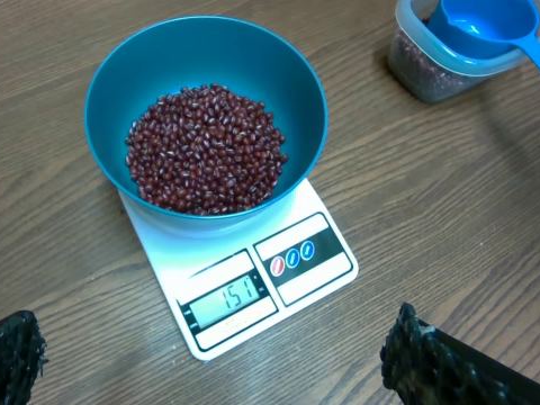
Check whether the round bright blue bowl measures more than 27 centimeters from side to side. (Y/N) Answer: N
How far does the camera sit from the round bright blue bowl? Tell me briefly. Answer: 30.2 centimeters from the camera.
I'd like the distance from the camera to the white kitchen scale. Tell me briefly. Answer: 29.2 centimeters from the camera.
